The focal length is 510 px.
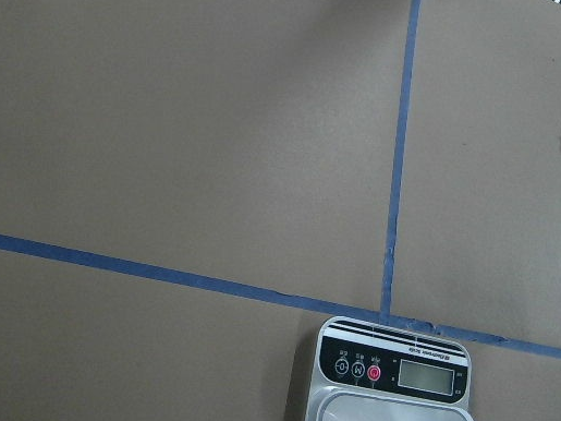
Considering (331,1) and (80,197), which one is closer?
(80,197)

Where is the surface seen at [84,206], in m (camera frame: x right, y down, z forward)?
(-0.144, -0.003, 0.369)

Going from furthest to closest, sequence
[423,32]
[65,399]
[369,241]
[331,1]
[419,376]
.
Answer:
1. [423,32]
2. [331,1]
3. [369,241]
4. [419,376]
5. [65,399]

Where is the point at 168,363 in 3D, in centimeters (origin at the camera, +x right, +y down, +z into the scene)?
(-8.3, 11.3, 36.8)

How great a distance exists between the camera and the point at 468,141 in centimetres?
51.7

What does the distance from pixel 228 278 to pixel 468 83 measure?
0.328 metres

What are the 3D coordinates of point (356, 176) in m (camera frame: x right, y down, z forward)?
(0.069, -0.031, 0.460)

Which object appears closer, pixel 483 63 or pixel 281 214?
pixel 281 214

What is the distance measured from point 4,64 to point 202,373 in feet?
0.886

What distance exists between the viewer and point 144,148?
0.394 meters

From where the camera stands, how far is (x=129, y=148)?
390 mm

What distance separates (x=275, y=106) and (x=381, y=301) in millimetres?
194

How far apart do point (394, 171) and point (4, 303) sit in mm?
340

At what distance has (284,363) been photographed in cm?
40.1

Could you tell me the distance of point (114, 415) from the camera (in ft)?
1.143

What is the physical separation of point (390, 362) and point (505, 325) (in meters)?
0.147

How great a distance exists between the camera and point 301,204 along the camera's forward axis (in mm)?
435

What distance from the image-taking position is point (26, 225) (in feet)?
1.157

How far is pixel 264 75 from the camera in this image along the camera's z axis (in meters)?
0.446

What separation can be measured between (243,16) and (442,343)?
0.332 meters

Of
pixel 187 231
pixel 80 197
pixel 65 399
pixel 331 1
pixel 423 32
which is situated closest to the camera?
pixel 65 399

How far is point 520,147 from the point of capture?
1.773 feet

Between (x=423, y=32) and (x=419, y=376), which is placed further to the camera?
(x=423, y=32)
